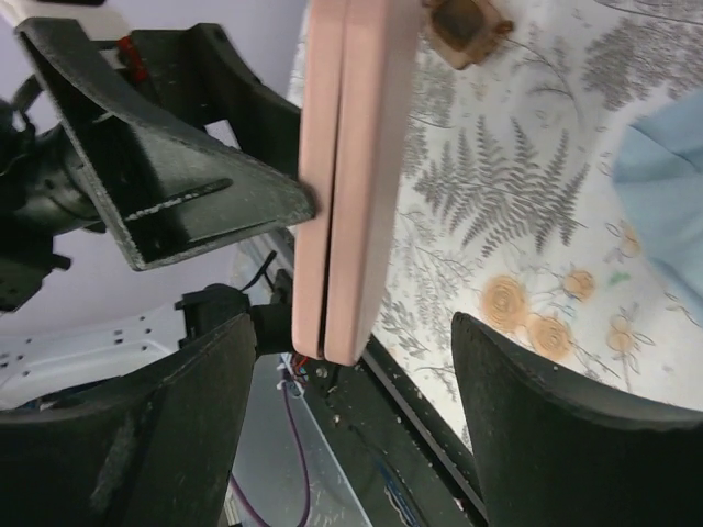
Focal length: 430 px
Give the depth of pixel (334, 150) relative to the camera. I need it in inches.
Roughly 6.3in from the viewpoint.
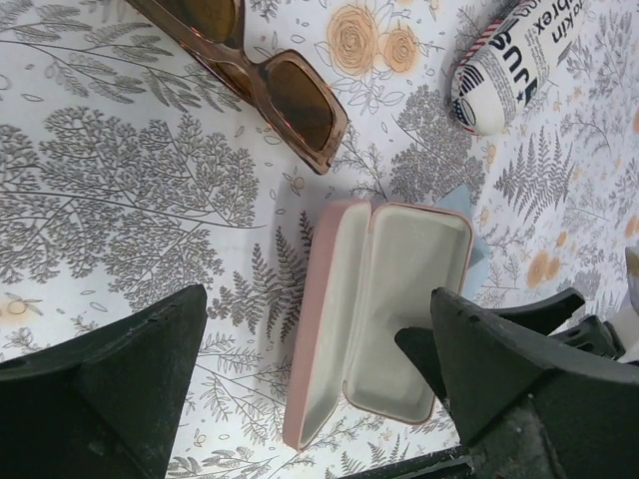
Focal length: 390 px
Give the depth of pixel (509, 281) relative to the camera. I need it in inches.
Roughly 17.1in from the viewpoint.
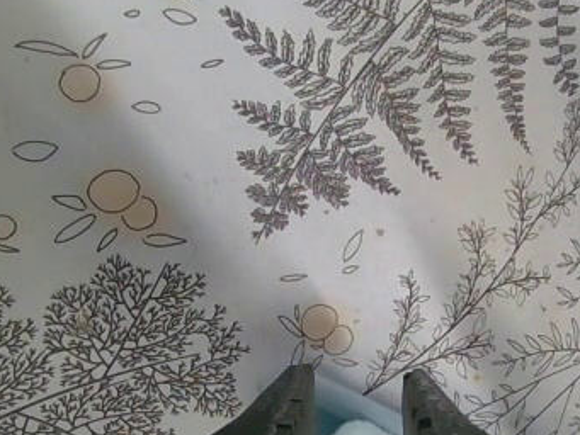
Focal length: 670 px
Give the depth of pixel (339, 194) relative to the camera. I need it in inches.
Roughly 6.8in from the viewpoint.
